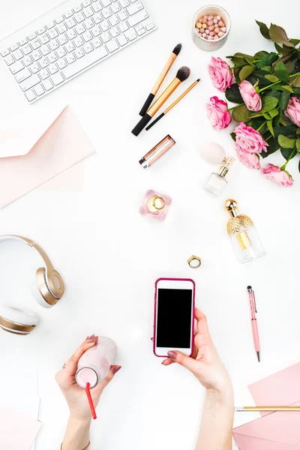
Sanity check: how long is the smartphone really?
(a) 14.3cm (b) 22.5cm (c) 35.3cm
Answer: a
How big is the perfume bottle with gold cap at <243, 234> along its longest side?
(a) 12.2cm (b) 6.6cm (c) 3.6cm
Answer: a
Report the depth value at the headphone ear cup at <38, 292>.
(a) 60.4cm (b) 37.0cm (c) 98.5cm (d) 22.7cm
Answer: c
Judging by the image, how wide do you think the pink pen is?
Answer: 1.0cm.
Length of the keyboard key at <85, 62> (longest side)?
(a) 14.6cm (b) 9.4cm (c) 22.9cm
Answer: b
Does a 10cm opening suffice to grasp the smartphone across its width?
(a) No (b) Yes
Answer: b
Please work out how wide the perfume bottle with gold cap at <243, 234> is.
(a) 2.7cm (b) 1.5cm (c) 5.0cm
Answer: c
How long is the pink pen in actual size?
(a) 14.5cm (b) 146.8cm (c) 67.9cm (d) 31.4cm
Answer: a
